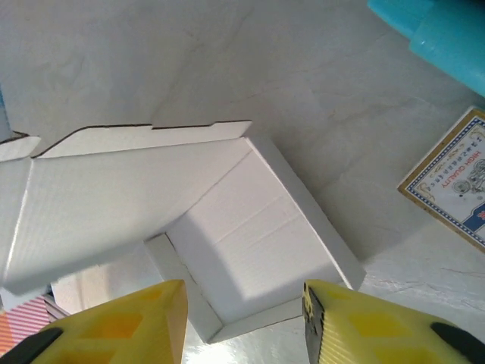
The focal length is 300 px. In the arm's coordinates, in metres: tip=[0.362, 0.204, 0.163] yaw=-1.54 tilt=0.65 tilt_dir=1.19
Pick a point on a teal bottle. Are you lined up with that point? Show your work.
Teal bottle: pixel (435, 30)
Where the gripper would land if lowered vertically: (363, 194)
Offset right in the picture ≈ 0.035 m
Offset up in the picture ≈ 0.094 m
Picture right, in the arm's axes = (cos(yaw), sin(yaw)) = (cos(-1.54), sin(-1.54)) = (0.031, -1.000)
Picture up, in the arm's axes = (-sin(yaw), cos(yaw)) = (1.000, 0.031)
Move = offset right × picture right + offset up × picture up = 0.035 × (0.031, -1.000) + 0.094 × (1.000, 0.031) = (0.095, -0.032) m
Target = tip + move = (0.362, 0.204) + (0.095, -0.032) = (0.457, 0.172) m
Distance to move = √(0.095² + (-0.032)²) = 0.100 m
Lined up (within 0.02 m)? 0.100 ≥ 0.02, so no
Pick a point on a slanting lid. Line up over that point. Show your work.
Slanting lid: pixel (114, 189)
Where the gripper would land if lowered vertically: (363, 194)
Offset right in the picture ≈ -0.114 m
Offset up in the picture ≈ 0.014 m
Picture right, in the arm's axes = (cos(yaw), sin(yaw)) = (cos(-1.54), sin(-1.54)) = (0.031, -1.000)
Picture up, in the arm's axes = (-sin(yaw), cos(yaw)) = (1.000, 0.031)
Move = offset right × picture right + offset up × picture up = -0.114 × (0.031, -1.000) + 0.014 × (1.000, 0.031) = (0.010, 0.114) m
Target = tip + move = (0.362, 0.204) + (0.010, 0.114) = (0.372, 0.318) m
Distance to move = √(0.010² + 0.114²) = 0.114 m
Lined up to begin with (within 0.02 m)? 0.114 ≥ 0.02, so no
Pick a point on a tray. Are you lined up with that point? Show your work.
Tray: pixel (253, 231)
Where the gripper would land if lowered vertically: (363, 194)
Offset right in the picture ≈ -0.095 m
Offset up in the picture ≈ -0.050 m
Picture right, in the arm's axes = (cos(yaw), sin(yaw)) = (cos(-1.54), sin(-1.54)) = (0.031, -1.000)
Picture up, in the arm's axes = (-sin(yaw), cos(yaw)) = (1.000, 0.031)
Move = offset right × picture right + offset up × picture up = -0.095 × (0.031, -1.000) + (-0.050) × (1.000, 0.031) = (-0.053, 0.093) m
Target = tip + move = (0.362, 0.204) + (-0.053, 0.093) = (0.309, 0.297) m
Distance to move = √((-0.053)² + 0.093²) = 0.107 m
Lined up (within 0.02 m)? 0.107 ≥ 0.02, so no
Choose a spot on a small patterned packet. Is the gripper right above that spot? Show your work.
Small patterned packet: pixel (455, 189)
Where the gripper would land if lowered vertically: (363, 194)
Offset right in the picture ≈ 0.052 m
Offset up in the picture ≈ 0.013 m
Picture right, in the arm's axes = (cos(yaw), sin(yaw)) = (cos(-1.54), sin(-1.54)) = (0.031, -1.000)
Picture up, in the arm's axes = (-sin(yaw), cos(yaw)) = (1.000, 0.031)
Move = offset right × picture right + offset up × picture up = 0.052 × (0.031, -1.000) + 0.013 × (1.000, 0.031) = (0.015, -0.052) m
Target = tip + move = (0.362, 0.204) + (0.015, -0.052) = (0.377, 0.152) m
Distance to move = √(0.015² + (-0.052)²) = 0.054 m
Lined up (within 0.02 m)? 0.054 ≥ 0.02, so no
